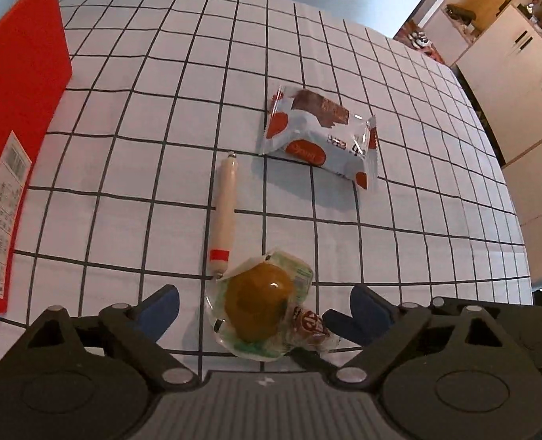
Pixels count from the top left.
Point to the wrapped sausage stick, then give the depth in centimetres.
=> (225, 211), 18.5 centimeters
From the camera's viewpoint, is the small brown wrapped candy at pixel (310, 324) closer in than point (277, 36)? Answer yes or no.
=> Yes
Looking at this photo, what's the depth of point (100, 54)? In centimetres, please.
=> Close to 20.8 centimeters.
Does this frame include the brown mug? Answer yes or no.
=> No
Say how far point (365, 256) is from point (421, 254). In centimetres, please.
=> approx 6.4 centimeters
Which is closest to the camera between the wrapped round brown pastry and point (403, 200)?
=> The closer one is the wrapped round brown pastry.
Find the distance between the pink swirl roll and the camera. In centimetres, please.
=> I can't find the pink swirl roll in this picture.
